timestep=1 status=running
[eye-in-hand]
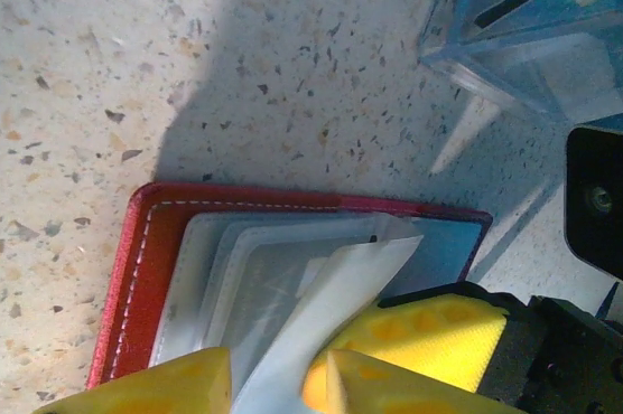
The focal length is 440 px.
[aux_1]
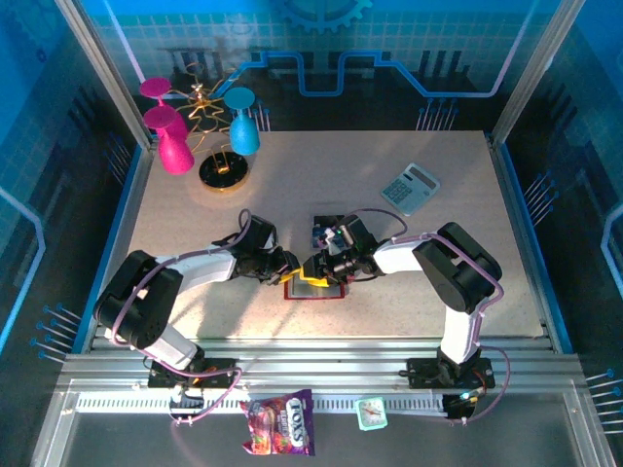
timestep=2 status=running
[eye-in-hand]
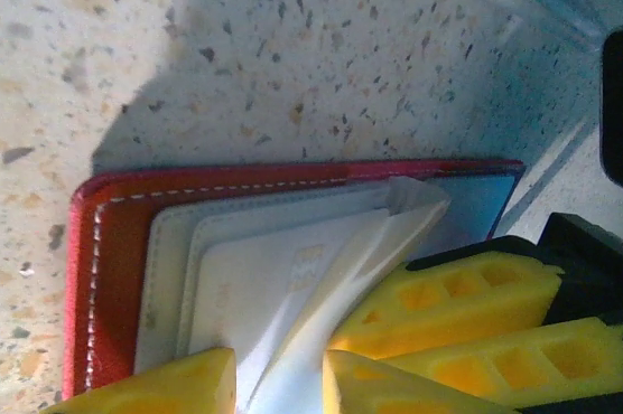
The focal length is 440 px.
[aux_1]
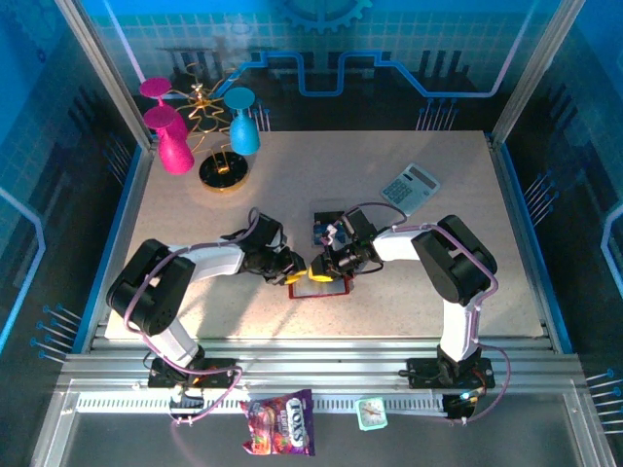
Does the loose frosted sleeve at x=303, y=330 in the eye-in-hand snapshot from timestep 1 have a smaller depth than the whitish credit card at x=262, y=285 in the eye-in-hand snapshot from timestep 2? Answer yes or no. No
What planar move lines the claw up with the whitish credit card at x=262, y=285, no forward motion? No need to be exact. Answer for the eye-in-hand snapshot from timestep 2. Left 0.00 m; up 0.02 m
